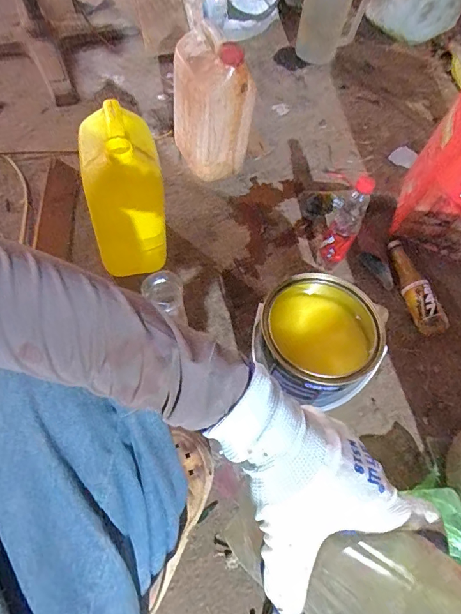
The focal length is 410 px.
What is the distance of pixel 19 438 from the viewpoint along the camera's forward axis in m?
0.25

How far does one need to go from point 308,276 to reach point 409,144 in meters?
0.73

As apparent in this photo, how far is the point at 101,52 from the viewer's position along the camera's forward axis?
1.17 meters

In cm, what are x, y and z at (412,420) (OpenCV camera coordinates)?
(32.4, 20.2, 72.8)

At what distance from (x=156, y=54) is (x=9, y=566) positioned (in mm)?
1314

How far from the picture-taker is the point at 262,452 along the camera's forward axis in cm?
23.8

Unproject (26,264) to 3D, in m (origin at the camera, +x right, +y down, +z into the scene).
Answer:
(-0.108, -0.023, 0.217)

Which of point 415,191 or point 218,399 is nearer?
point 218,399

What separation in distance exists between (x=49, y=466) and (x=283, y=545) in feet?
0.49

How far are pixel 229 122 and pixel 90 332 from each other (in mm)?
736

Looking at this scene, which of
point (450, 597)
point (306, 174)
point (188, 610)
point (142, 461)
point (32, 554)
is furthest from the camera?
point (306, 174)

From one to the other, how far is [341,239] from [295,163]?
0.33 meters

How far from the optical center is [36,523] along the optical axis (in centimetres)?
24.9

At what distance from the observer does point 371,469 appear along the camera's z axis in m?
0.26

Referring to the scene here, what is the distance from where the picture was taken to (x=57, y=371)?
0.747 ft

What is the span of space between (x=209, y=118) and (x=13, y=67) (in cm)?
61.9

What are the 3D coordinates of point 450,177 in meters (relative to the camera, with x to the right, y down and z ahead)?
(0.408, -0.240, 0.759)

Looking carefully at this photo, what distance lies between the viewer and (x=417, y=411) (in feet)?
2.47

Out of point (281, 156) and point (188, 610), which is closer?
point (188, 610)

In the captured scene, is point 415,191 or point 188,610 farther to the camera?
point 415,191

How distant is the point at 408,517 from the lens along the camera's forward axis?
24.8 centimetres

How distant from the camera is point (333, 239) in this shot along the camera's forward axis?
803 mm

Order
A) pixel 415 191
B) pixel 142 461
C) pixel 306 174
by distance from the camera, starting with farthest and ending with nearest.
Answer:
pixel 306 174 → pixel 415 191 → pixel 142 461
